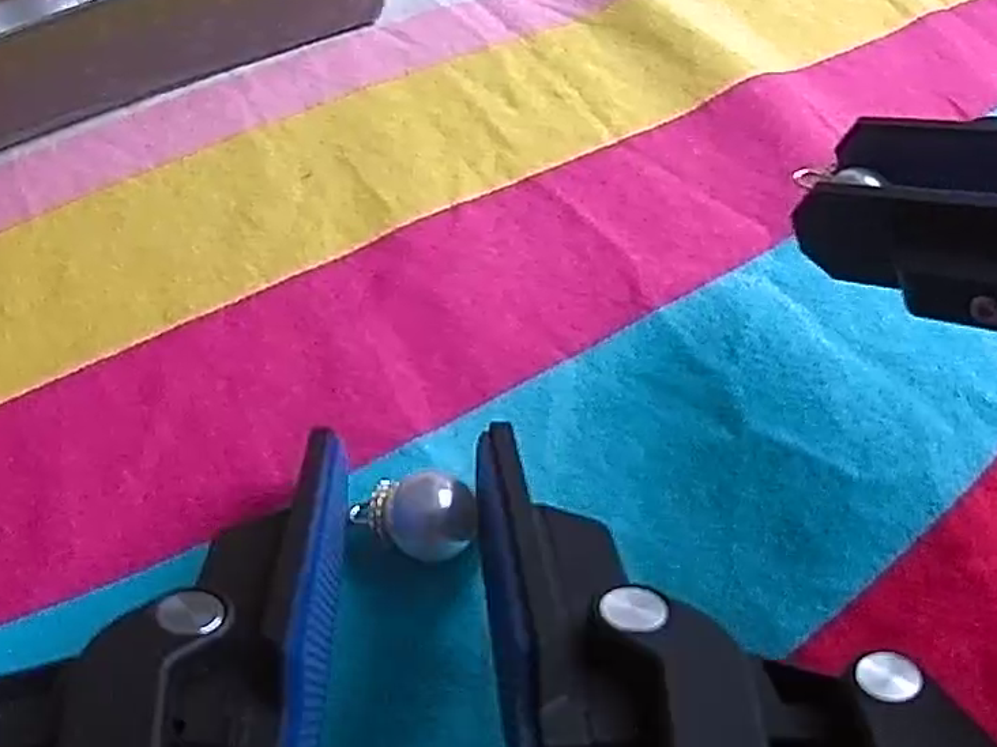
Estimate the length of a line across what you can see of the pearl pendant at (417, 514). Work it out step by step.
Physical span ≈ 1.4 cm
Opposite edges: (396, 552), (443, 472)
Apparent span = √((443 − 396)² + (552 − 472)²) = 93 px
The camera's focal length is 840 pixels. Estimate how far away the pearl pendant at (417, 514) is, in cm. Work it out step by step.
Distance = focal length × physical span ÷ apparent span = 840 × 1.4 ÷ 93 = 12.6 cm
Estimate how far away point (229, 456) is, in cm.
13.6
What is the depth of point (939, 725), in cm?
5.6
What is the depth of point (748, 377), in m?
0.145
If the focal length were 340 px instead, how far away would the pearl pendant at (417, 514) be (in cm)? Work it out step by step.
Distance = focal length × physical span ÷ apparent span = 340 × 1.4 ÷ 93 = 5.1 cm
